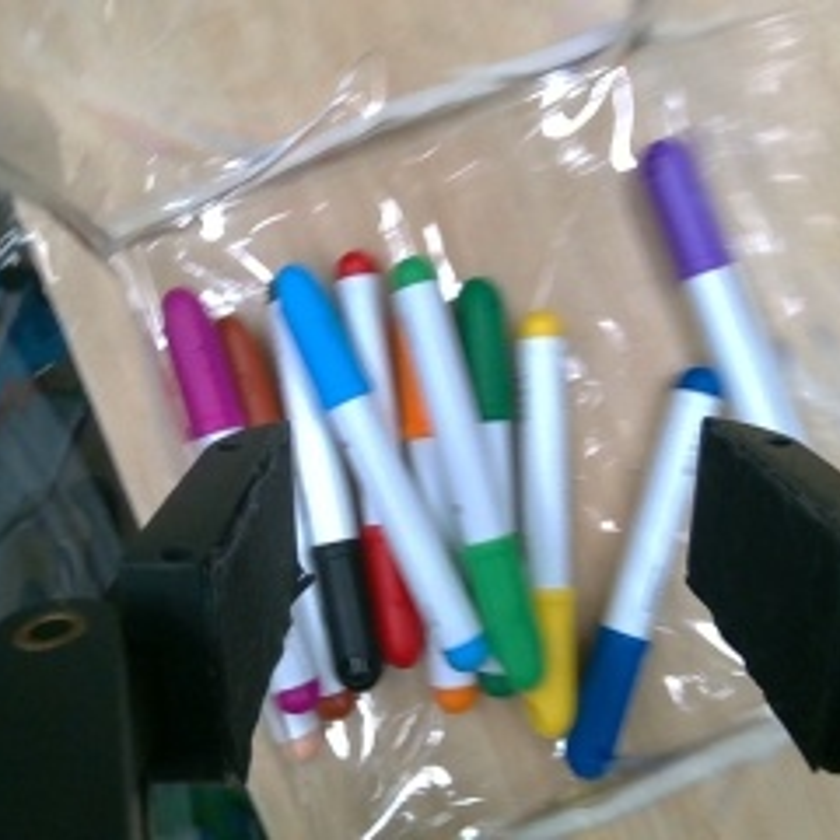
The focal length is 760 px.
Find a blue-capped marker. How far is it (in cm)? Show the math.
Position in the image: (341, 383)
Edges: (286, 267), (473, 670)
Size in the image = sqrt((473 - 286)^2 + (670 - 267)^2) = 444 px
Actual size ≈ 14.0 cm
Distance = focal length * actual size / size in the image = 760 * 14.0 / 444 = 24.0 cm
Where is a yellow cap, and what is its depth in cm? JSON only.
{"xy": [551, 694], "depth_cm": 23.8}
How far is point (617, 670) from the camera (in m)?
0.237
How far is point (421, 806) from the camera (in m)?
0.252
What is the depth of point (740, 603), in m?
0.092
